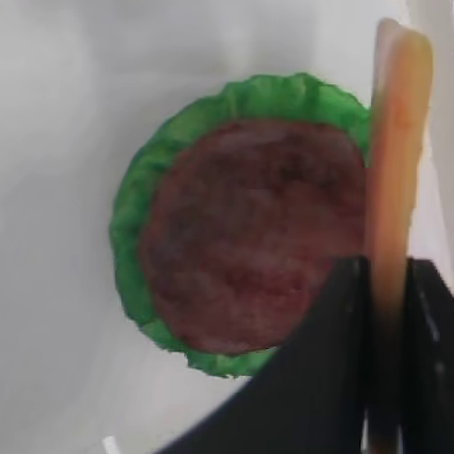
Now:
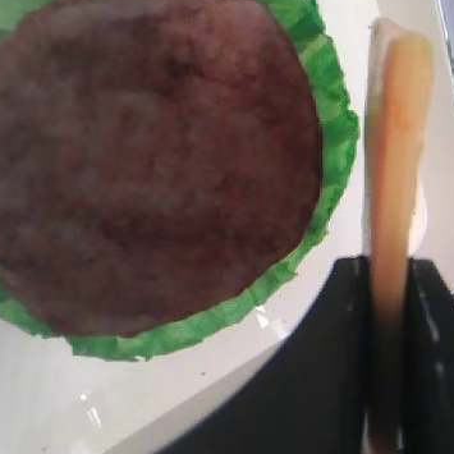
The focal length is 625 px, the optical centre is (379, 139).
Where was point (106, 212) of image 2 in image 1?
[230, 268]
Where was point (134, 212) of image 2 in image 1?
[247, 269]
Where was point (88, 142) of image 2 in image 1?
[226, 220]
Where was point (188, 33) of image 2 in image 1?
[296, 151]
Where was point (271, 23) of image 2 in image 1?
[349, 144]
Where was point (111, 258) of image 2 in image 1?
[229, 299]
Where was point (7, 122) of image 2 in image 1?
[181, 204]
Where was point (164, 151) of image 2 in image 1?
[270, 229]
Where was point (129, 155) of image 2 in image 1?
[249, 230]
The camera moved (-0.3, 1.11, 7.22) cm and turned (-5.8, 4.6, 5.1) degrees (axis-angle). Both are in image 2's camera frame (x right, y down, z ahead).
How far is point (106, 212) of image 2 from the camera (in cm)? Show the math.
Same point in image 1: (230, 268)
Lens distortion: small
Corrected for the turn = (230, 268) rotated by (5.8, -4.6, -5.1) degrees = (188, 220)
Parallax in x = 188 - 106 = 82 px
Pixels from centre = 188 - 379 = -191 px
Depth = (focal length * move right - pixels from centre * move ahead) / parallax = (625 * (-0.3) - (-191) * 7.22) / 82 = (-187.5 - (-1379.02)) / 82 = 1191.52 / 82 = 14.5 cm
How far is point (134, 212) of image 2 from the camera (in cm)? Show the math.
Same point in image 1: (247, 269)
Lens distortion: small
Corrected for the turn = (247, 269) rotated by (5.8, -4.6, -5.1) degrees = (206, 219)
Parallax in x = 206 - 134 = 72 px
Pixels from centre = 206 - 379 = -173 px
Depth = (focal length * move right - pixels from centre * move ahead) / parallax = (625 * (-0.3) - (-173) * 7.22) / 72 = (-187.5 - (-1249.06)) / 72 = 1061.56 / 72 = 14.7 cm
